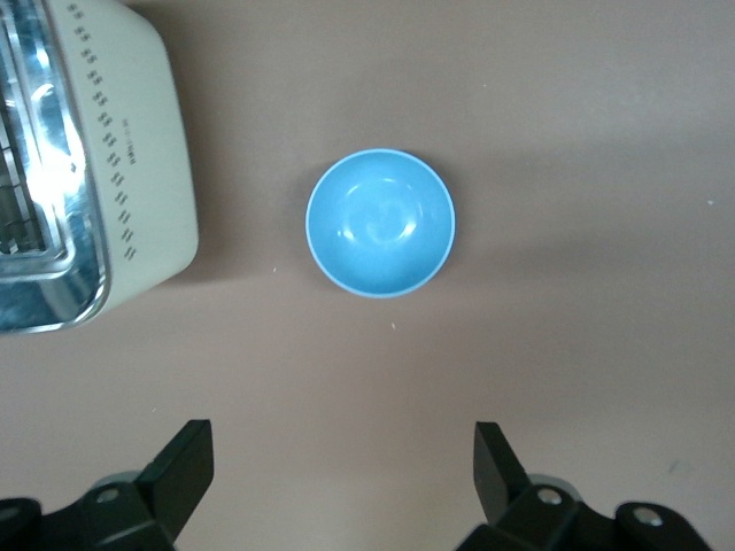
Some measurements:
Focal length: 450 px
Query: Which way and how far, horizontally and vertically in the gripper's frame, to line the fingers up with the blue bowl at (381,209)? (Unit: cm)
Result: 2 centimeters right; 11 centimeters up.
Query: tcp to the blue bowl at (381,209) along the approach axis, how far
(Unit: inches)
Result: Roughly 11 inches.
